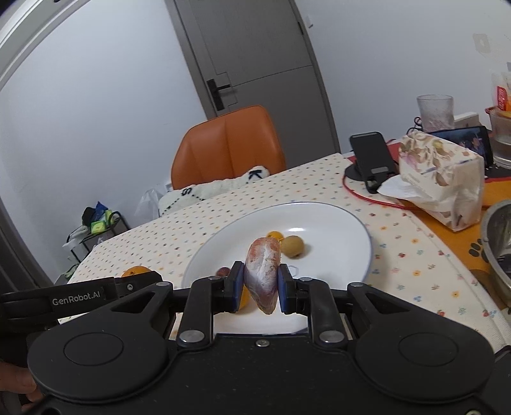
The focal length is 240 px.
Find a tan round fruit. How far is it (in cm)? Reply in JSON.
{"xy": [291, 245], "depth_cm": 27.0}
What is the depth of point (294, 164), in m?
1.80
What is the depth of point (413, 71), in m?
0.65
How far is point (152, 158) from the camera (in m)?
1.65
